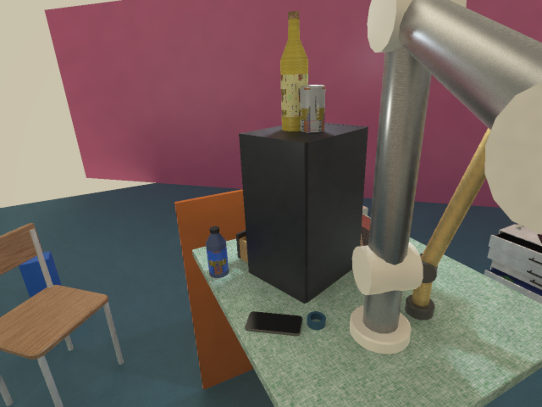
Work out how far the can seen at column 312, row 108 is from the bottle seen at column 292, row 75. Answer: about 110 mm
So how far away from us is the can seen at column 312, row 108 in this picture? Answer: about 865 mm
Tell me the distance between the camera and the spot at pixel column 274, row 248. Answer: about 974 mm
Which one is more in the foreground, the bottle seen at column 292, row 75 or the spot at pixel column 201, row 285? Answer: the bottle seen at column 292, row 75
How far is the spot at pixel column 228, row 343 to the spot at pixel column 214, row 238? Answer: about 925 mm
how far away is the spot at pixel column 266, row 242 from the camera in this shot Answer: about 995 mm
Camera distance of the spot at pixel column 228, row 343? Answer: about 1733 mm
